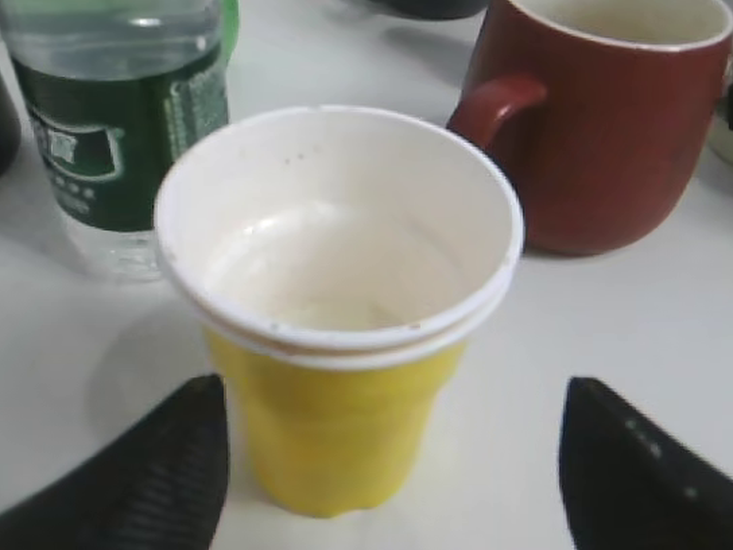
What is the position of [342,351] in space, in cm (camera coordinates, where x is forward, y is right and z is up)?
(11.1, -0.4, -1.3)

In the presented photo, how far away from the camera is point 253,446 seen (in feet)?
0.526

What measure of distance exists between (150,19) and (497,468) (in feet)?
0.486

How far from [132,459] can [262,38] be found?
31.9 centimetres

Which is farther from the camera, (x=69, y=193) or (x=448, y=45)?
(x=448, y=45)

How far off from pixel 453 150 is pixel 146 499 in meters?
0.096

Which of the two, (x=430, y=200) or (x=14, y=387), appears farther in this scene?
(x=14, y=387)

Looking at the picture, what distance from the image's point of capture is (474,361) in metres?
0.207

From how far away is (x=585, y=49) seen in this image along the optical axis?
19.4 centimetres

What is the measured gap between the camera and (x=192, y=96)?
0.609 ft

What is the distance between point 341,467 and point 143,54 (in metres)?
0.114

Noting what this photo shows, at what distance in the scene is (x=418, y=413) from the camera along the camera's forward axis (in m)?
0.143

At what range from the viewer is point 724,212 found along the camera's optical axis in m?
0.272

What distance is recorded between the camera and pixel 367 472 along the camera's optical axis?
0.505ft

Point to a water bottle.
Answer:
(115, 95)

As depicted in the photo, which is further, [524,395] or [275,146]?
[524,395]

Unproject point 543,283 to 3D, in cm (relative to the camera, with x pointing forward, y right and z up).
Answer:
(23.5, 6.3, -0.3)

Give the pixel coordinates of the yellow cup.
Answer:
(337, 303)

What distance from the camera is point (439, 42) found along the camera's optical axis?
1.235 ft
